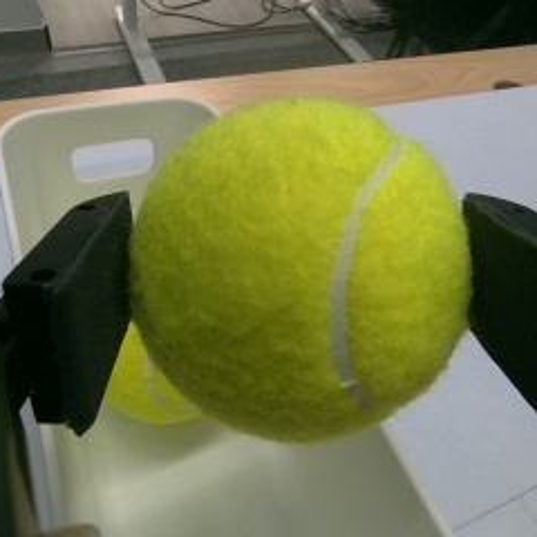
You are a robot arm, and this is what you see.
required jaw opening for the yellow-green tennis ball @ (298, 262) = 6.7 cm
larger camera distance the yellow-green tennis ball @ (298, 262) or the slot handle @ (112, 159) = the slot handle
